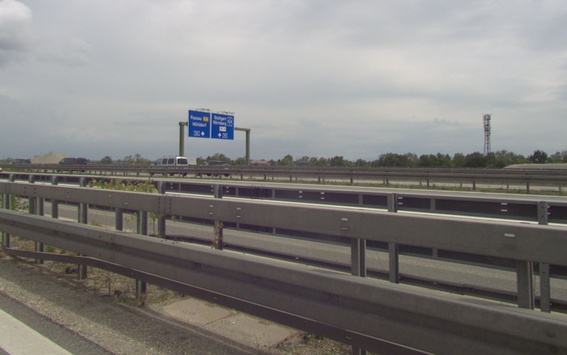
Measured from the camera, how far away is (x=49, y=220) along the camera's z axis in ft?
34.6

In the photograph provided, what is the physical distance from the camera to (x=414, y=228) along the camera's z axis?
9801 millimetres

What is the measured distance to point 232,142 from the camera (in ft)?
229

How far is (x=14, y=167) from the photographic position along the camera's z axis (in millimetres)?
50952

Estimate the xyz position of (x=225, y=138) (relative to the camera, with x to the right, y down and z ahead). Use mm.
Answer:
(-9519, -6080, 68261)

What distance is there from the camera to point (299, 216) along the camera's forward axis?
38.2ft

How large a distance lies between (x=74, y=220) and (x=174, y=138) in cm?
5243

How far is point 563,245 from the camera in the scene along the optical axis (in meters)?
8.05

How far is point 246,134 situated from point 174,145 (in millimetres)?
15494

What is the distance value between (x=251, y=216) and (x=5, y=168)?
178ft

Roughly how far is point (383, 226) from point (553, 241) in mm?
3202

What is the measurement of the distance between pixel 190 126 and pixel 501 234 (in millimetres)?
57040

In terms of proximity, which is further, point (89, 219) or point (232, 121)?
point (232, 121)

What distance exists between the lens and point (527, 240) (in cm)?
836

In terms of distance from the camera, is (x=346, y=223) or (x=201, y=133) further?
(x=201, y=133)

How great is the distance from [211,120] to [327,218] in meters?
56.9

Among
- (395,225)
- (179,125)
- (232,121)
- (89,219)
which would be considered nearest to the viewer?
(395,225)

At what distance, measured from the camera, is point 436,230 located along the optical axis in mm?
9395

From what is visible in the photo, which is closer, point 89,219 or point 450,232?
point 450,232

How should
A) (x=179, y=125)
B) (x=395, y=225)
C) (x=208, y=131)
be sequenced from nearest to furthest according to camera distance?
(x=395, y=225) → (x=179, y=125) → (x=208, y=131)

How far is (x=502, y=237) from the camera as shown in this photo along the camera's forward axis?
8.69m

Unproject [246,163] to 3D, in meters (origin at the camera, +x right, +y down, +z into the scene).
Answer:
(-6.49, -2.33, 73.19)

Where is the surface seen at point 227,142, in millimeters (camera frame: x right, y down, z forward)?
(-9169, -5514, 68756)
